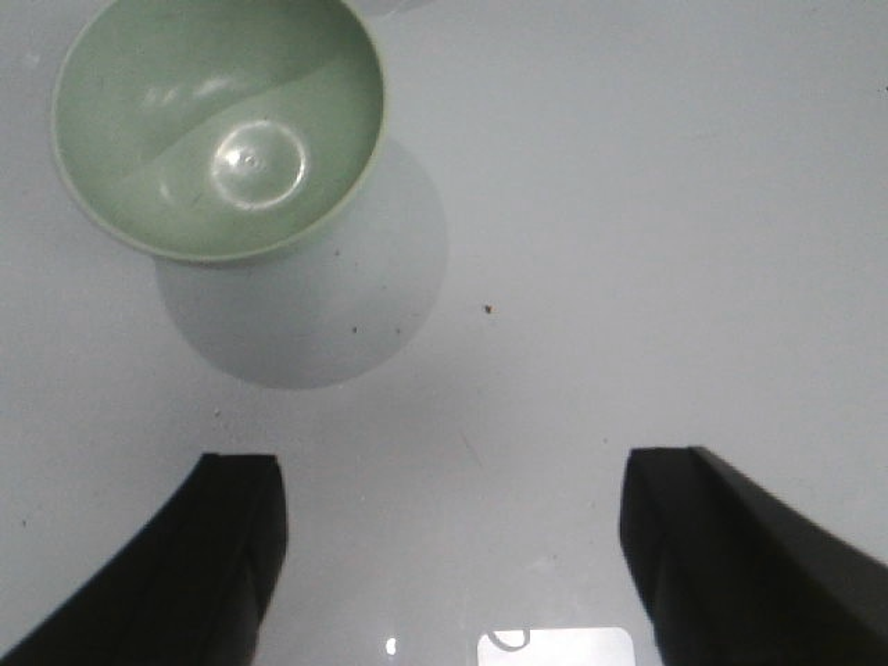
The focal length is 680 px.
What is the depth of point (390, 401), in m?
0.313
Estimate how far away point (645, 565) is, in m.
0.101
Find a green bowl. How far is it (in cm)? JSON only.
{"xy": [217, 124], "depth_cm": 34.7}
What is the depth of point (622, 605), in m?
0.293
